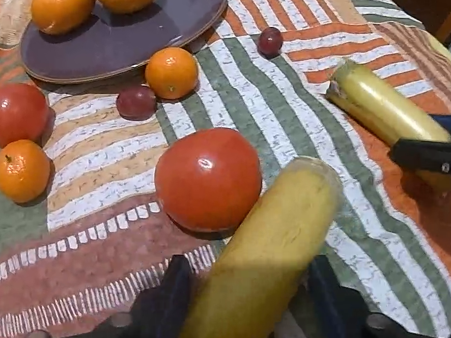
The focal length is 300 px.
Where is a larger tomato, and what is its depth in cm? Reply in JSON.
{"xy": [208, 178], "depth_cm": 12.3}
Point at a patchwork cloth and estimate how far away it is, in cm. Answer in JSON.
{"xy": [94, 164], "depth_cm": 16.0}
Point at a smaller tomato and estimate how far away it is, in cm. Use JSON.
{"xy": [17, 114], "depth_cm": 14.1}
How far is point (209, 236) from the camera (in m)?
0.148
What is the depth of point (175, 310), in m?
0.090
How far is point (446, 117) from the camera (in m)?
0.173
